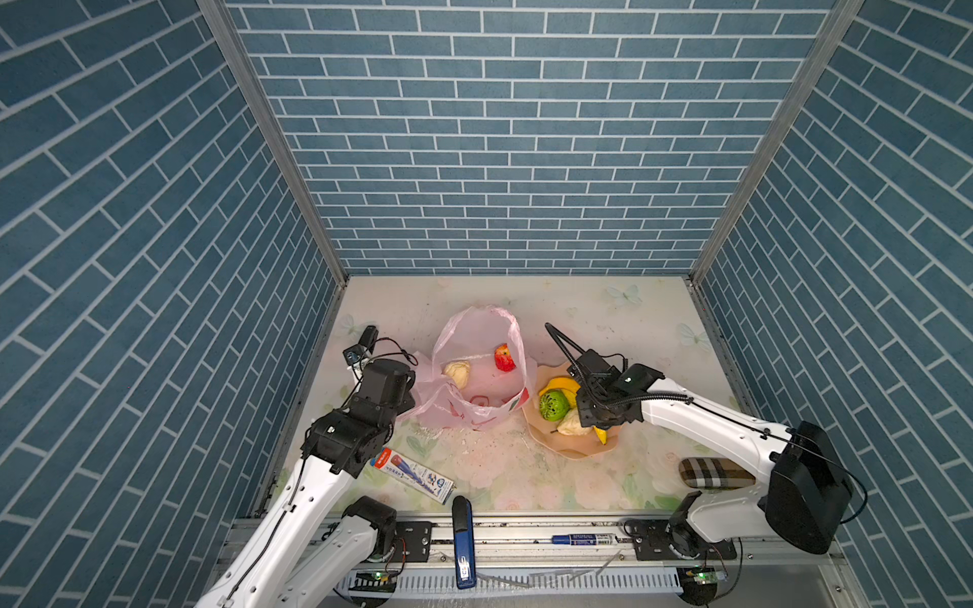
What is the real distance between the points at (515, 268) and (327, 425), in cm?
86.1
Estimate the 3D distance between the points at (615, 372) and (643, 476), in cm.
34.4
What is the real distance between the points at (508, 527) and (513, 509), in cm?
3.5
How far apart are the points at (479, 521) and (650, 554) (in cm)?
34.8
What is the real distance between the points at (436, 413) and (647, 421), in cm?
46.8
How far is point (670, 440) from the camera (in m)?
0.895
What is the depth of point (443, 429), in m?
0.899
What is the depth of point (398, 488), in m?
0.822
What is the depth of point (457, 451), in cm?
87.2
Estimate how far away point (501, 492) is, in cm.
81.6
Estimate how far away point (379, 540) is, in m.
0.648
